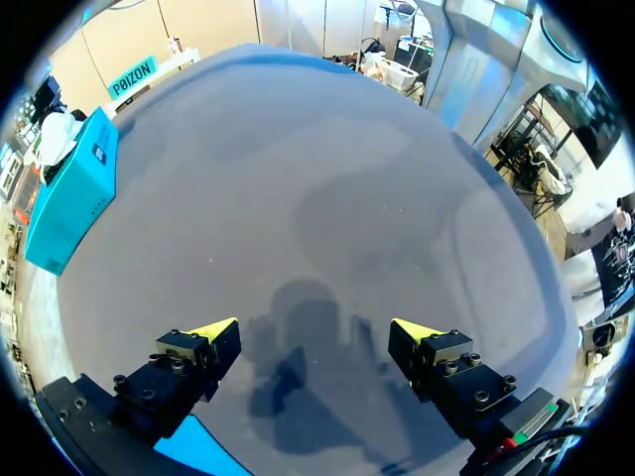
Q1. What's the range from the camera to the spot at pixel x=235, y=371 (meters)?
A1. 0.180m

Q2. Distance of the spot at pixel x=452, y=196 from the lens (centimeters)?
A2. 26.2cm

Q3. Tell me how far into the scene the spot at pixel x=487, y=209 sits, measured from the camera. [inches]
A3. 10.0in

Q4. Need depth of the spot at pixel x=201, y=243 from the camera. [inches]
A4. 9.2in

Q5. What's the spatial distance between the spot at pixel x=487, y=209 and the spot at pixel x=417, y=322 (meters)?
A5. 0.229m

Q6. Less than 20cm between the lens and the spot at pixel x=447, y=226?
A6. No

